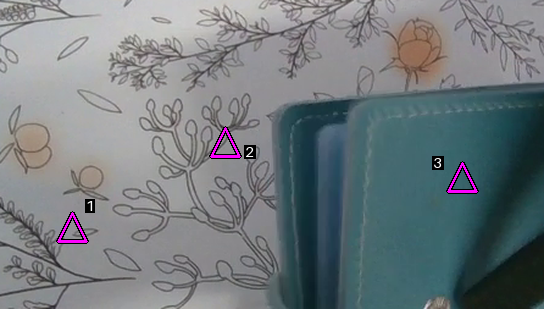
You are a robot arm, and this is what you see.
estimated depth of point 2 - 166 mm
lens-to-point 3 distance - 112 mm
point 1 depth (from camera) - 154 mm
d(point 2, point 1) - 51 mm
